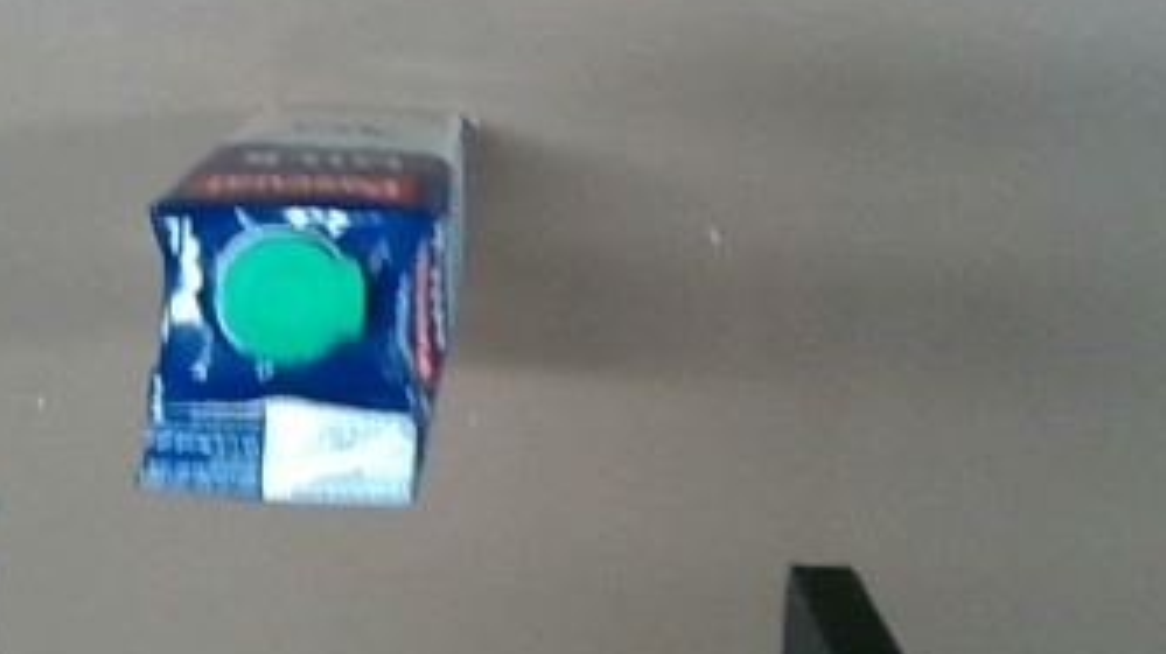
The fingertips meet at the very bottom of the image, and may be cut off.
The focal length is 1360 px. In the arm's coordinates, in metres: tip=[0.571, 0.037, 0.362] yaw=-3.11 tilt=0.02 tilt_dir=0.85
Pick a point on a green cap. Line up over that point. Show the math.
Green cap: at (292, 292)
Spot straight below the gripper: (444, 293)
Offset right in the image ≈ -0.036 m
Offset up in the image ≈ 0.008 m
Image right, in the arm's axes = (cos(yaw), sin(yaw)) = (cos(-3.11), sin(-3.11)) = (-1.000, -0.032)
Image up, in the arm's axes = (-sin(yaw), cos(yaw)) = (0.032, -1.000)
Move = offset right × image right + offset up × image up = -0.036 × (-1.000, -0.032) + 0.008 × (0.032, -1.000) = (0.036, -0.007) m
Goal = tip + move = (0.571, 0.037) + (0.036, -0.007) = (0.607, 0.030) m
Length of the move = √(0.036² + (-0.007)²) = 0.037 m
Lined up before moving (within 0.02 m)? 0.037 ≥ 0.02, so no
